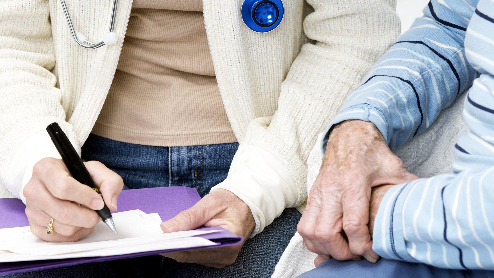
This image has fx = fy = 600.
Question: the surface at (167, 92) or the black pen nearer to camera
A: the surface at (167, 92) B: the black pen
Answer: B

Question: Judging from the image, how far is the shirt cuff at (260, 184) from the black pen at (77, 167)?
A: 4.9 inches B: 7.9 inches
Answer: B

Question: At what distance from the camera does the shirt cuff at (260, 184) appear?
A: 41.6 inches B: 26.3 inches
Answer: B

